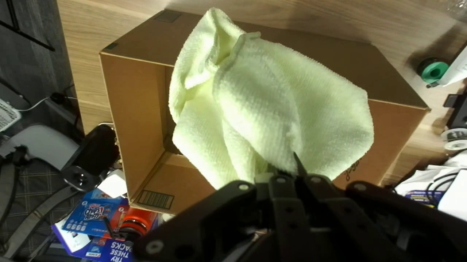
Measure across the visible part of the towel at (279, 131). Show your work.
Physical size ≈ 13.6 cm
Endpoints: (172, 74), (346, 168)
Size in pixels = √((346 - 172)² + (168 - 74)²) = 198 px
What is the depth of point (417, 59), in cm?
58.0
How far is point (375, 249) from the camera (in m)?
0.077
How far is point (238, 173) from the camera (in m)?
0.161
